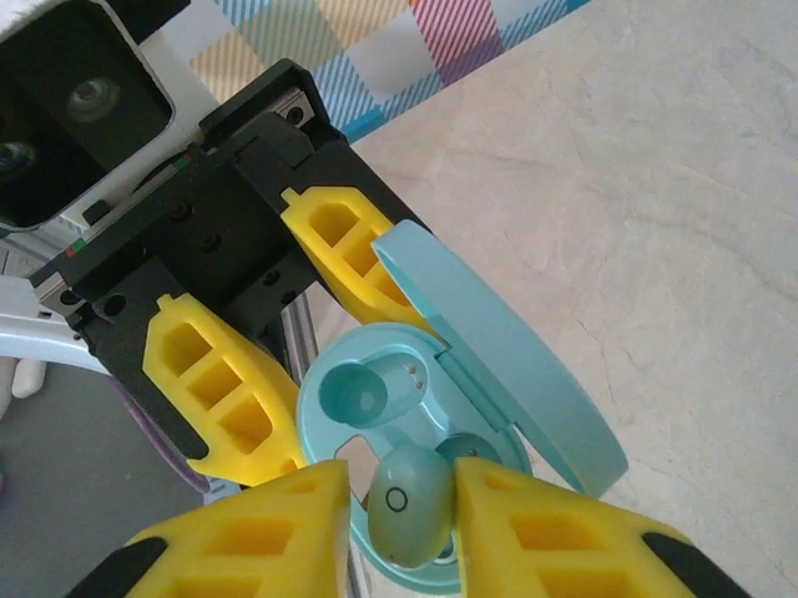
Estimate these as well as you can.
Q1. Pretend the robot grabs the lid and brings it to the light-blue oval charging case located at (392, 385). Does the gripper carry it left or right in the frame?
A1. left

Q2. which way does the lid move in the image to get to the tiny light-blue plastic earbud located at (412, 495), up or down?
A2. down

Q3. If someone dragged the light-blue oval charging case located at (392, 385) to the lid, would that drag bring the object closer to the camera or farther from it?
A3. closer

Q4. To get to the tiny light-blue plastic earbud, does the light-blue oval charging case located at (392, 385) need to travel up or down in the frame?
A4. down

